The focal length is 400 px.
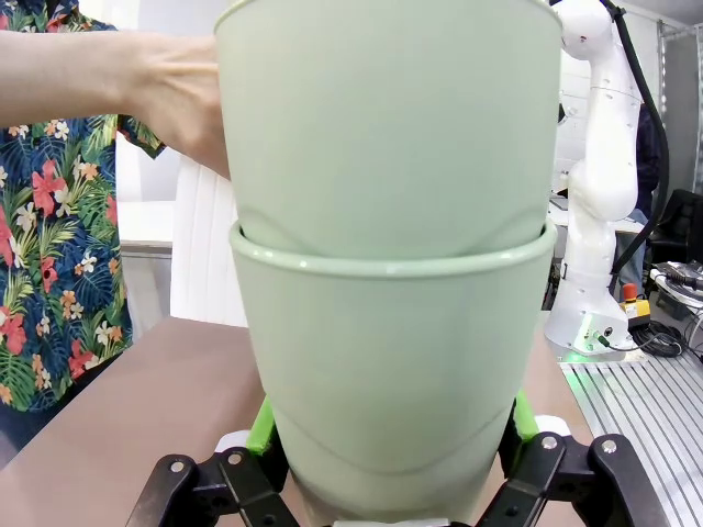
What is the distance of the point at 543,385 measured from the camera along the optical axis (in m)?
0.44

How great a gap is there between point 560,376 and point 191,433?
1.470 ft

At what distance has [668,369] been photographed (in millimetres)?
655

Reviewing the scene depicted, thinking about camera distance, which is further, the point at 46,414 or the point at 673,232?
the point at 673,232

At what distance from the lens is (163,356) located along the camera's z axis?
1.654ft

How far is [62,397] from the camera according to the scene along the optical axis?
479 millimetres

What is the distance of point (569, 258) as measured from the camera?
734mm

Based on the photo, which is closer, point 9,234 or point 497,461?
point 497,461

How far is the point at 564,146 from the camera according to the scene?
280.3 centimetres

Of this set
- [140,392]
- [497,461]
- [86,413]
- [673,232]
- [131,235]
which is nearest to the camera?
[497,461]

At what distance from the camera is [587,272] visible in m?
0.70

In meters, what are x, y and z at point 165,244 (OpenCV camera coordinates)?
(-0.537, -0.073, 1.056)

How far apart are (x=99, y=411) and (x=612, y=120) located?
2.949ft

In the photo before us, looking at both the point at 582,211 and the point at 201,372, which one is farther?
the point at 582,211

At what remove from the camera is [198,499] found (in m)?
0.08

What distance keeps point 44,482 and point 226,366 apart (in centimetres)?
27.8

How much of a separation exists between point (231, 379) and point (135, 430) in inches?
5.41

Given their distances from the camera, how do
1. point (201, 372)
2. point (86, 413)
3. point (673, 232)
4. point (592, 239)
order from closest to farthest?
1. point (86, 413)
2. point (201, 372)
3. point (592, 239)
4. point (673, 232)

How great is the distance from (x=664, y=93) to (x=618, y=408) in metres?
3.59

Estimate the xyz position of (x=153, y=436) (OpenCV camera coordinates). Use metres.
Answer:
(-0.209, 0.174, 0.357)

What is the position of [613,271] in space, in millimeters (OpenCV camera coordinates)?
(544, 4, 712)

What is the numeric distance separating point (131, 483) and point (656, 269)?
1.30 meters

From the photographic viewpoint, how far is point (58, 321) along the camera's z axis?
0.47 metres
